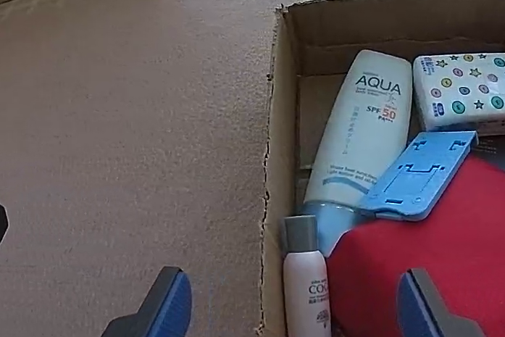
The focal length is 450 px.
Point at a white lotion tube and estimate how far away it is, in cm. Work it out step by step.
Position in the image: (364, 138)
Opposite edges: (320, 142), (389, 166)
Span in pixels = sqrt((389 - 320)^2 + (166 - 142)^2) = 73 px
Real span ≈ 4.0 cm
Depth = focal length * real span / span in pixels = 450 * 4.0 / 73 = 24.7 cm
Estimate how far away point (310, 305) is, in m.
0.19
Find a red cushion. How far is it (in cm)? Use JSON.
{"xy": [501, 255], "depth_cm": 17.9}
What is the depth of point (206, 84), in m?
0.33
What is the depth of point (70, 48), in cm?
38.0
